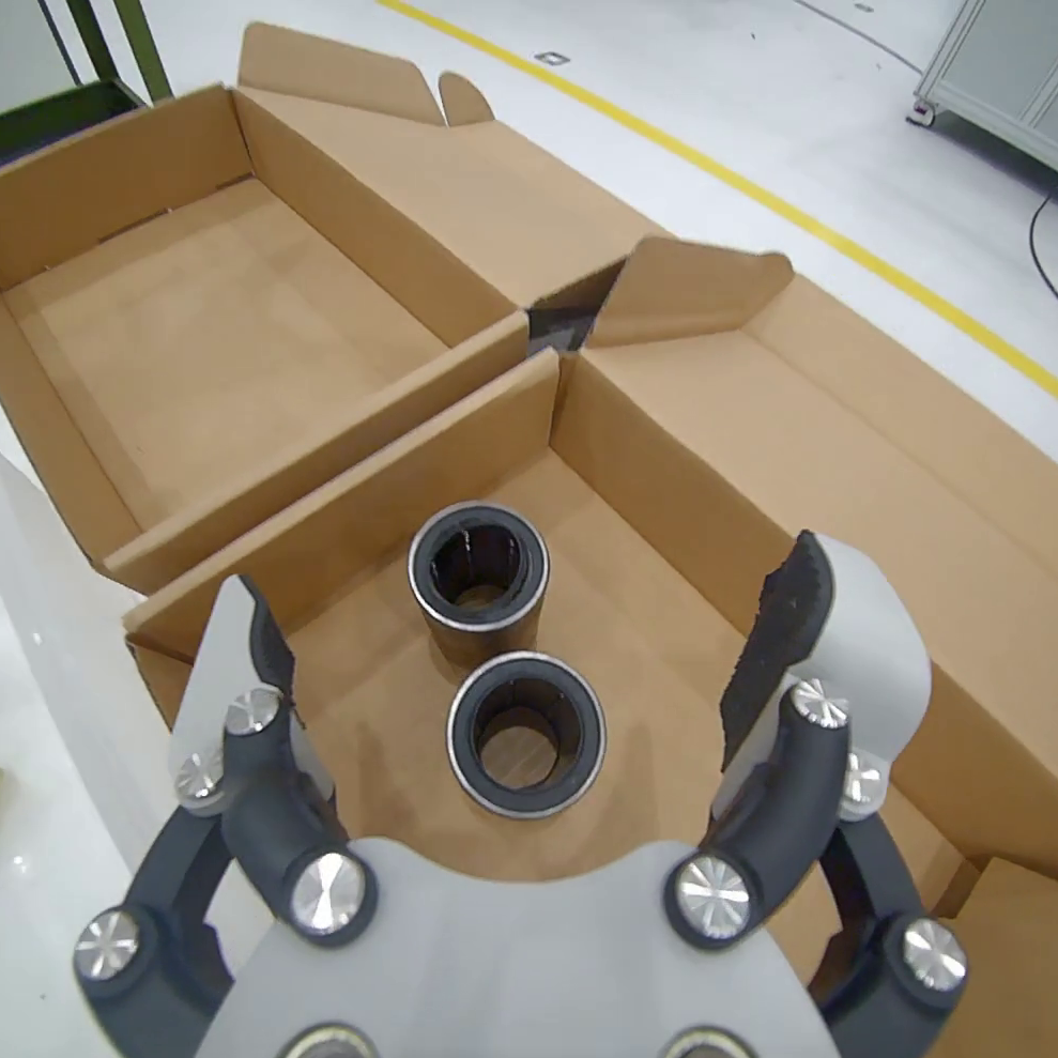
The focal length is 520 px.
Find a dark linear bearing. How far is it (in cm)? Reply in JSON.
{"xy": [531, 688], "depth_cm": 18.3}
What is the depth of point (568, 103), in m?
1.722
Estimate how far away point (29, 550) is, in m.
0.154
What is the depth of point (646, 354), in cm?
27.2
